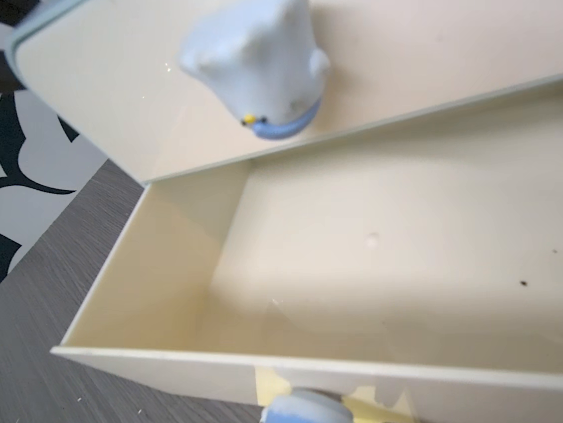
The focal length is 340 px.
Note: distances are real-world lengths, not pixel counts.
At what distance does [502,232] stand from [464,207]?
0.018 m

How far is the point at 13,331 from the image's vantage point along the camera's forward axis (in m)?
0.378

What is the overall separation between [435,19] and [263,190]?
0.123 m

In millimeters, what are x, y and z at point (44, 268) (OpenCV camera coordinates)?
(-269, 65, 427)

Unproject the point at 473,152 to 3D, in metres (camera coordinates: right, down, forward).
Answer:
(0.081, -0.023, 0.134)

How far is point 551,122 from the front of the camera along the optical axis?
0.400 ft

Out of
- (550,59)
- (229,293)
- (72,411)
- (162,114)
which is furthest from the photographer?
(72,411)

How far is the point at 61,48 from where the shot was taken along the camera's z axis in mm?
107

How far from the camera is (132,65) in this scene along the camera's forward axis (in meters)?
0.109

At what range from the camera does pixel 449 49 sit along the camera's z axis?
8.1 centimetres

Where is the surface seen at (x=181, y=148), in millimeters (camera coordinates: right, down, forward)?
(-35, -20, 131)

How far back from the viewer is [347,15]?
82 millimetres

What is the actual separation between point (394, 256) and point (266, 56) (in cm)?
8.9

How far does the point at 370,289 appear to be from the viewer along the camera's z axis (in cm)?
12.8

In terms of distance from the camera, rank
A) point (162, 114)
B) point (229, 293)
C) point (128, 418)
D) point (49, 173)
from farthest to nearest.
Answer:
point (49, 173) > point (128, 418) > point (229, 293) > point (162, 114)

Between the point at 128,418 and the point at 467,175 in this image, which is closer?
the point at 467,175

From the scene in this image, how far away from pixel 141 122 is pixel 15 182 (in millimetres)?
485

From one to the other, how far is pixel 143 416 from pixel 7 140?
42.2 cm

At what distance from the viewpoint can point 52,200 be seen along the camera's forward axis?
0.536 m

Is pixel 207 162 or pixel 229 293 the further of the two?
pixel 229 293

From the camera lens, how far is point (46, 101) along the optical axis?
126 mm

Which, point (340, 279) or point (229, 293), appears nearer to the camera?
point (340, 279)

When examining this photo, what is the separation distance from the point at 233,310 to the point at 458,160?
11.9cm
